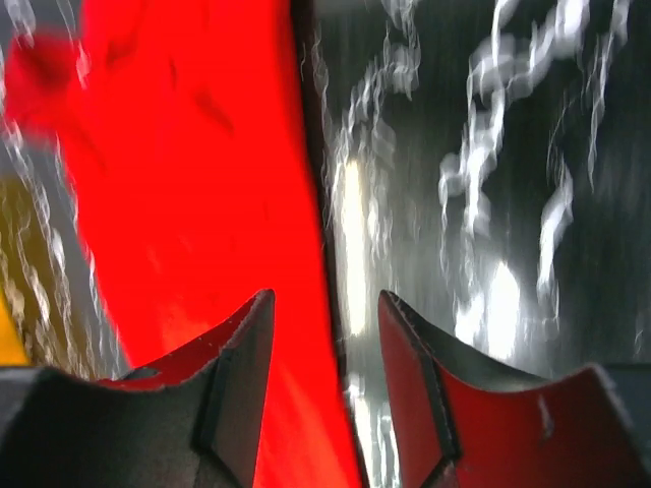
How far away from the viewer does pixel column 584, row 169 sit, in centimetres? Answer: Somewhere near 18.2 cm.
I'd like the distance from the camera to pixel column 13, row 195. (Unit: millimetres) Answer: 374 mm.
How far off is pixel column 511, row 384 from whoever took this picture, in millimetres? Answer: Around 65 mm.
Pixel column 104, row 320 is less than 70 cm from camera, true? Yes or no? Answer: Yes.
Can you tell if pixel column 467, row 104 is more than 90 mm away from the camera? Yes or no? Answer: Yes.
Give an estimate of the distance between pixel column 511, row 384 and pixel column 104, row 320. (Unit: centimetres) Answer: Around 40.8 cm.
